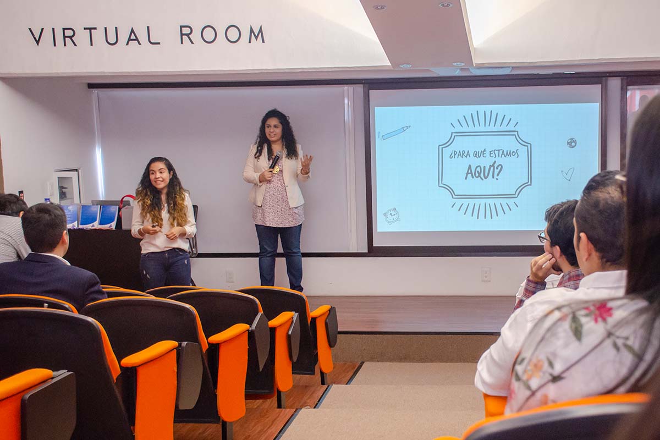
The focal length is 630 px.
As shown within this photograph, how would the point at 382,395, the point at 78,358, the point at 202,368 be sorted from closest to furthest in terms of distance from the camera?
the point at 78,358, the point at 202,368, the point at 382,395

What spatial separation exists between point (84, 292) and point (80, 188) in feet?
12.3

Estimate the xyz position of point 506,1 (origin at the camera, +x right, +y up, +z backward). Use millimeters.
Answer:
(1295, 1597, -4602)

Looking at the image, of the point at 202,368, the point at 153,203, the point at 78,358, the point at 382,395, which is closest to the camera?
the point at 78,358

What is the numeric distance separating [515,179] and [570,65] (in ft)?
4.09

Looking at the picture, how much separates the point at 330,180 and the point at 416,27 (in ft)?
8.99

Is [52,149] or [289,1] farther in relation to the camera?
[52,149]

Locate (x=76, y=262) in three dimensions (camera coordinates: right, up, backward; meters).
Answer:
(-2.19, -0.37, -5.43)

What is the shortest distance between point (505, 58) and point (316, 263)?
8.94 ft

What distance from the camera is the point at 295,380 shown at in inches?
171

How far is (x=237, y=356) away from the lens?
2736mm

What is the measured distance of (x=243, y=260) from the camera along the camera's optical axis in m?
6.42

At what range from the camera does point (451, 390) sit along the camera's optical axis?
3.71m

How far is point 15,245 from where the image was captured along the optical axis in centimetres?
379

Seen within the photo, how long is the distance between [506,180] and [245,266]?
273 cm

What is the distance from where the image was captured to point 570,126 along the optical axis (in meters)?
5.96

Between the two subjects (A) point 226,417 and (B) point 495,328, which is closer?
(A) point 226,417

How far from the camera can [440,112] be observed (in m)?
6.09

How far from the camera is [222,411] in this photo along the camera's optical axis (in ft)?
8.73

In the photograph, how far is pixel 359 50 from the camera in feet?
15.8

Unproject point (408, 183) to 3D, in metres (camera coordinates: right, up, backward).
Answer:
(0.78, 0.36, -6.18)

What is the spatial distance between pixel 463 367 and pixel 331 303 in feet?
5.68

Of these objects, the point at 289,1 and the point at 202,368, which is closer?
the point at 202,368
